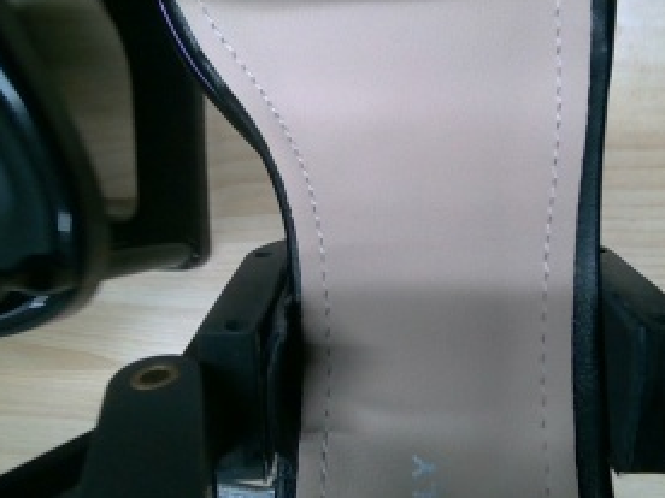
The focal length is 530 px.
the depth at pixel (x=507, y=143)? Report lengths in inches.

2.7 in

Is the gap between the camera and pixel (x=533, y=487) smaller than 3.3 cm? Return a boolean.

False

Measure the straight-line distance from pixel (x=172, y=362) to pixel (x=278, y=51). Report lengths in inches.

1.7 in

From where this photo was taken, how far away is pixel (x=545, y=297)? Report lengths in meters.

0.072 m

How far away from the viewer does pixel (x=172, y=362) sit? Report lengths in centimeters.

6.9 cm

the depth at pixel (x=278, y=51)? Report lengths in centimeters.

7.1 cm

